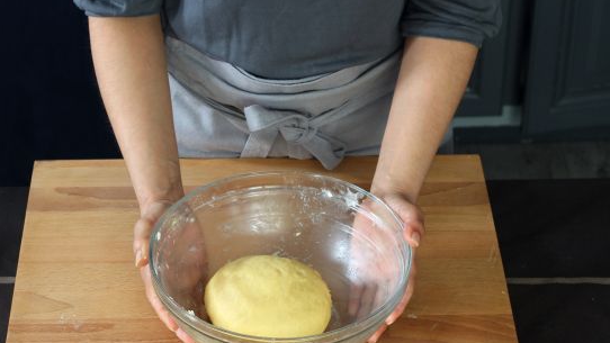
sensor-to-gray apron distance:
1.5 meters.
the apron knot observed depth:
1.4 meters.
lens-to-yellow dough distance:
1.2 meters.
